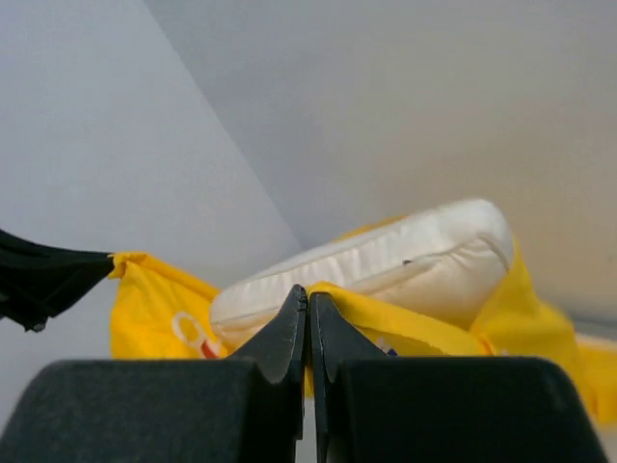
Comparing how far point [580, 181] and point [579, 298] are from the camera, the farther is point [579, 298].
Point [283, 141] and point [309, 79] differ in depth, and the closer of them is point [309, 79].
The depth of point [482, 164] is 61.7 cm.
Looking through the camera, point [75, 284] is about 39.7 cm away.
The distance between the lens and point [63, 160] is 72.9 cm.
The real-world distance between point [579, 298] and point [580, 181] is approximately 25.5 cm.
